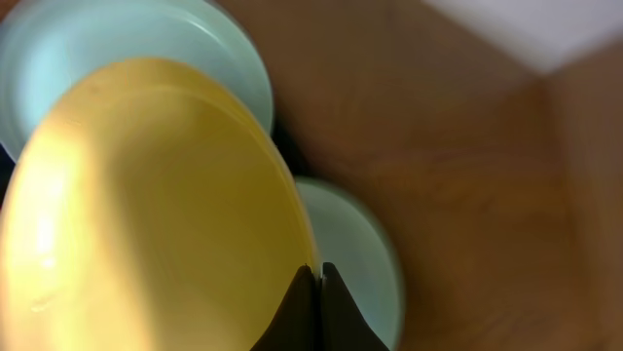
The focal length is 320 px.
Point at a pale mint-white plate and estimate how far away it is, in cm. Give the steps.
Position in the image: (353, 244)
Edge pixels: (304, 178), (403, 316)
Span in the image = sqrt((403 - 304)^2 + (316 - 178)^2) = 170 px
Real span: about 17.8 cm
Depth = focal length * real span / span in the image = 320 * 17.8 / 170 = 33.5 cm
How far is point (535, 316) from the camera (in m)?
0.43
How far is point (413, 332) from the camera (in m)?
0.33
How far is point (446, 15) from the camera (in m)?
0.52
